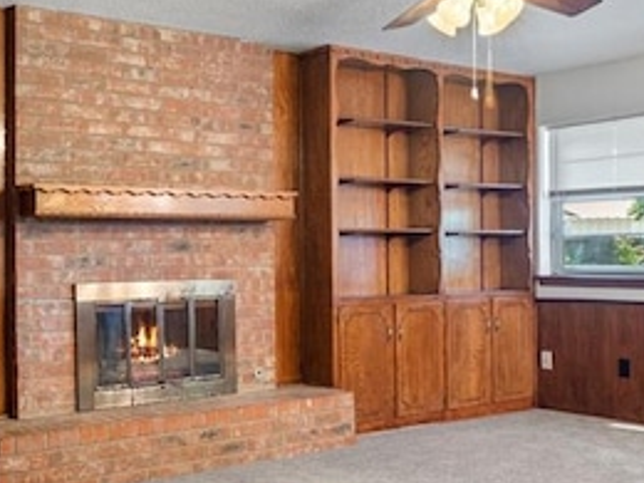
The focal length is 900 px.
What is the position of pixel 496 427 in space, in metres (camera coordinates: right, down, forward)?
(1.14, 1.22, 6.12)

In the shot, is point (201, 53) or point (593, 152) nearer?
point (201, 53)

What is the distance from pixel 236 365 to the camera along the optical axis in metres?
5.53

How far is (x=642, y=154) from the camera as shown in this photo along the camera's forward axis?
6.41 metres

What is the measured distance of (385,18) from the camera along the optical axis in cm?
516

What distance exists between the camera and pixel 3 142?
15.5 feet

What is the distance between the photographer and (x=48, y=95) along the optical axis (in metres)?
4.81

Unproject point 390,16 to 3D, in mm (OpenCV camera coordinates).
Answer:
(373, -1269, 5103)

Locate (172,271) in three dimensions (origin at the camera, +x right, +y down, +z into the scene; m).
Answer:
(-0.90, 0.18, 5.30)

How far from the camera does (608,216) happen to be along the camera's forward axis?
6.66m

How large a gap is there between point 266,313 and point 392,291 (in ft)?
3.61

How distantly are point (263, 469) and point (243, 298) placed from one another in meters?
1.14

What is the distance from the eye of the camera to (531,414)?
21.7 ft

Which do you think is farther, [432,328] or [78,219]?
[432,328]

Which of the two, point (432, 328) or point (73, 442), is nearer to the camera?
point (73, 442)

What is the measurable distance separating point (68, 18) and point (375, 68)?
2.26 metres

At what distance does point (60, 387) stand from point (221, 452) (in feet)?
3.10

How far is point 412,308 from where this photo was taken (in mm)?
6171

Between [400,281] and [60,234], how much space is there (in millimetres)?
2583

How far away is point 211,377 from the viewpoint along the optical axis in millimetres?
5395

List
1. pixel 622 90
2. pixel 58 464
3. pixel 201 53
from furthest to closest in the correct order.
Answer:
pixel 622 90, pixel 201 53, pixel 58 464

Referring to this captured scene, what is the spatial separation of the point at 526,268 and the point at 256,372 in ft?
7.67

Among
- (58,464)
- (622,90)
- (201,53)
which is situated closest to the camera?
(58,464)
